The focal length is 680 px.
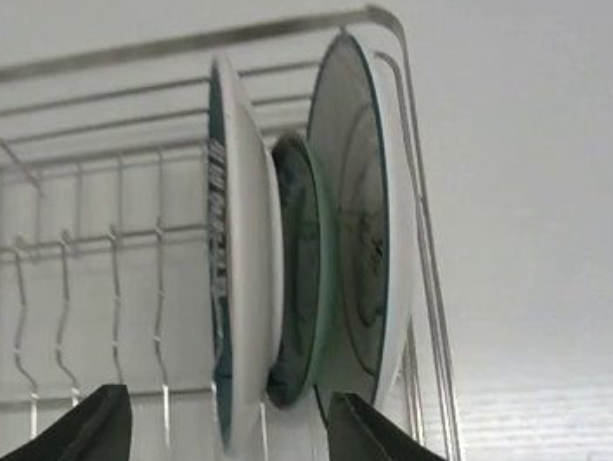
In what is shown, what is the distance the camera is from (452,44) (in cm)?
50.2

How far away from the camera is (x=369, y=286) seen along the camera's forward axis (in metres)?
0.33

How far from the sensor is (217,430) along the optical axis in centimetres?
42.2

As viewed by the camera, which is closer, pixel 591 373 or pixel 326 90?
pixel 326 90

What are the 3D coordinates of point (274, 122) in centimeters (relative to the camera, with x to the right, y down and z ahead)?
(-2.4, -7.6, 49.4)

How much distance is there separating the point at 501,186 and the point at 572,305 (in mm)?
89

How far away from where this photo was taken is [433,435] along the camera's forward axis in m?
0.41

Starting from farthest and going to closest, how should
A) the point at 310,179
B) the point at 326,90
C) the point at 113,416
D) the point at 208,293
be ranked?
the point at 208,293
the point at 326,90
the point at 310,179
the point at 113,416

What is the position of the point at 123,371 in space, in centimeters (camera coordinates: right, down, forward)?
(-12.3, 9.4, 44.1)

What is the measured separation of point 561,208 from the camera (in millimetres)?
453

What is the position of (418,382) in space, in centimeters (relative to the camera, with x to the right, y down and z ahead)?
(6.8, 9.4, 42.3)

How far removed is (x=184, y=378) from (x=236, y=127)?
210 mm

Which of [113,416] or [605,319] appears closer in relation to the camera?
[113,416]

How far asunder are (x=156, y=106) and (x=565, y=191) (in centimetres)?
28.8

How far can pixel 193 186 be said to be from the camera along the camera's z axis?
1.585 ft

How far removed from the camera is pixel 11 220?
0.49 metres

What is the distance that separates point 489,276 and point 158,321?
0.706 ft

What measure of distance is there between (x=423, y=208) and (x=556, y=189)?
84mm

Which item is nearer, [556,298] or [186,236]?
[556,298]

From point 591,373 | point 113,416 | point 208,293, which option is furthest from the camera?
point 208,293

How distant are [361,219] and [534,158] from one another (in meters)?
0.18

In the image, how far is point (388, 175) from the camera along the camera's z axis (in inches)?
10.52

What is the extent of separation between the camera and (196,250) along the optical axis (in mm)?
467
